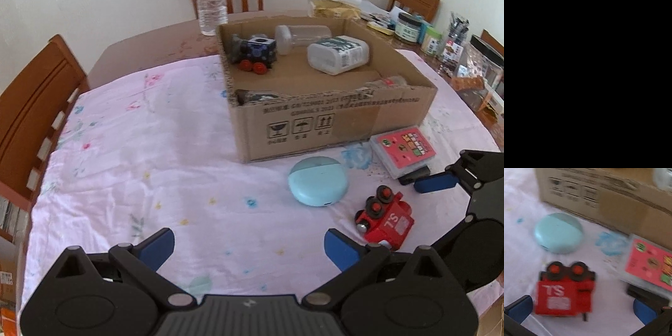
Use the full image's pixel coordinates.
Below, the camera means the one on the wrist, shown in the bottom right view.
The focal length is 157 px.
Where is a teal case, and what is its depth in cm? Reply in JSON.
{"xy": [558, 236], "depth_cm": 16.5}
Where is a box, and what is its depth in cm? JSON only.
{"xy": [631, 201], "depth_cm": 14.6}
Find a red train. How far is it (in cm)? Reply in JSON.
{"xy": [566, 291], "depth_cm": 12.7}
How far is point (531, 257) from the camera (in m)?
0.175
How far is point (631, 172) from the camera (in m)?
0.257
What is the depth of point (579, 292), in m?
0.134
